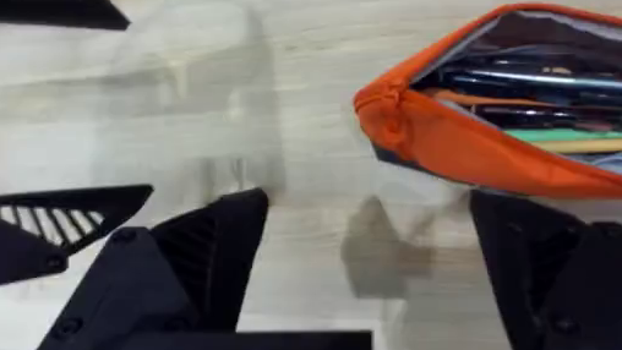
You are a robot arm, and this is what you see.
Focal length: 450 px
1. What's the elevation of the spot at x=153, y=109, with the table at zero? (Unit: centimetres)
0.0
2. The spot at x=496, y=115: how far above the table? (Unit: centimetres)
4.1
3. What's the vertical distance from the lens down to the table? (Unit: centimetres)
36.3
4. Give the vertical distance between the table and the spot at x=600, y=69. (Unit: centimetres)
3.1
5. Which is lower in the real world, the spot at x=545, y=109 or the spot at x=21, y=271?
spot at x=545, y=109
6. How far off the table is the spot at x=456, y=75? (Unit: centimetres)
4.6
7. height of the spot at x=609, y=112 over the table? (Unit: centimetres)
4.1
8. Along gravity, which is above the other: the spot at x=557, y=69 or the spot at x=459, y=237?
spot at x=557, y=69
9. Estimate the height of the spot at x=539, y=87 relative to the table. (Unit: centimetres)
4.0
